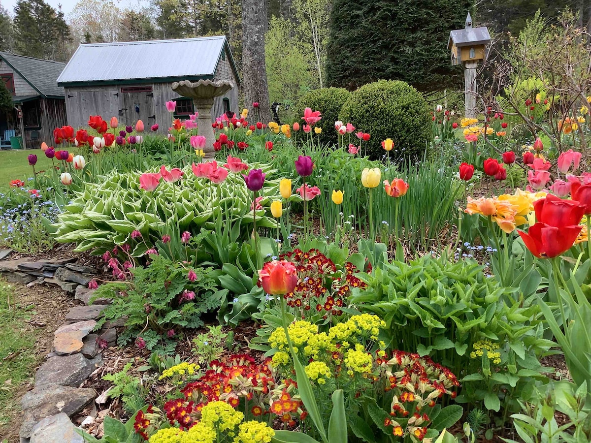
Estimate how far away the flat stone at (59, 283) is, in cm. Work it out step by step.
Edges: (43, 279), (75, 289)
Physical size ≈ 26.1 cm
Size in pixels = √((75 − 43)² + (289 − 279)²) = 34 px
Focal length ≈ 420 px
Depth = focal length × physical size / size in pixels = 420 × 26.1 / 34 = 322.4 cm
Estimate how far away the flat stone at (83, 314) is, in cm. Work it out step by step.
Edges: (65, 315), (103, 311)
Physical size ≈ 25.1 cm
Size in pixels = √((103 − 65)² + (315 − 311)²) = 38 px
Depth = focal length × physical size / size in pixels = 420 × 25.1 / 38 = 277.4 cm
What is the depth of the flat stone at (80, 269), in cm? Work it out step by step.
Edges: (64, 265), (96, 272)
Physical size ≈ 26.4 cm
Size in pixels = √((96 − 64)² + (272 − 265)²) = 33 px
Depth = focal length × physical size / size in pixels = 420 × 26.4 / 33 = 336.0 cm
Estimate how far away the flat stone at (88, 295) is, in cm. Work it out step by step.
Edges: (75, 291), (111, 302)
Physical size ≈ 27.6 cm
Size in pixels = √((111 − 75)² + (302 − 291)²) = 38 px
Depth = focal length × physical size / size in pixels = 420 × 27.6 / 38 = 305.1 cm
